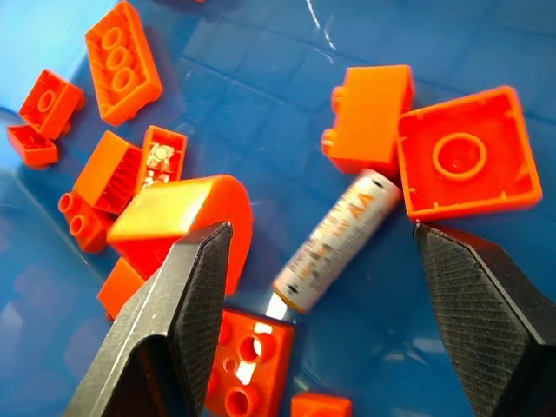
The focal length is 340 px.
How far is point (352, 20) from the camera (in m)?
0.141
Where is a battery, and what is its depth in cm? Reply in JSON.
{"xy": [346, 228], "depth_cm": 10.7}
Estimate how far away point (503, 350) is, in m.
0.062
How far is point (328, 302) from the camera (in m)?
0.117
